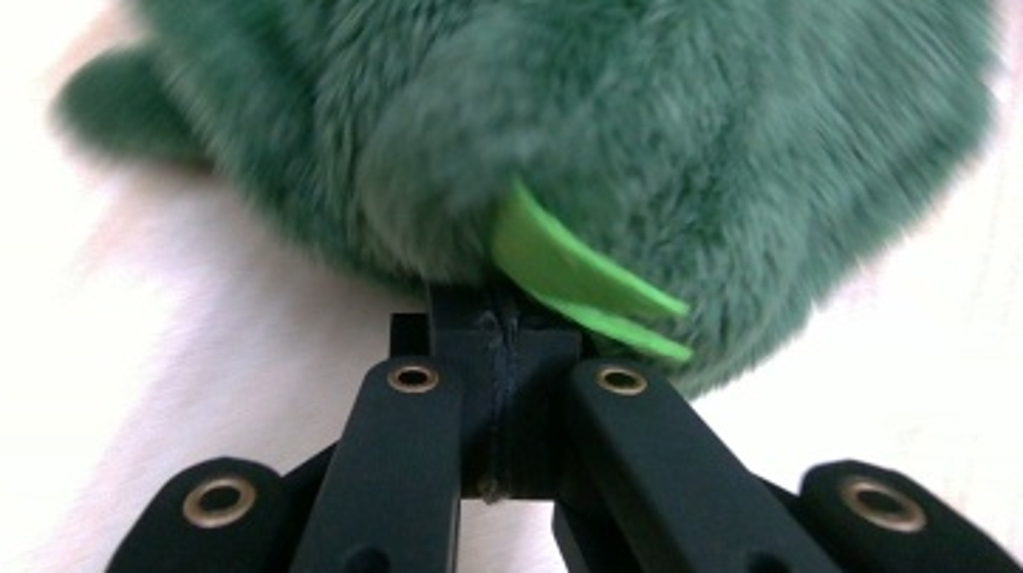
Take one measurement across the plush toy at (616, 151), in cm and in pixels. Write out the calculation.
Real size: about 14.6 cm
Opposite edges: (111, 151), (973, 151)
Apparent size = 973 - 111 = 862 px
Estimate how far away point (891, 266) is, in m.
0.136
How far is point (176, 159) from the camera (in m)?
0.127
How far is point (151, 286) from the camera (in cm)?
11.5
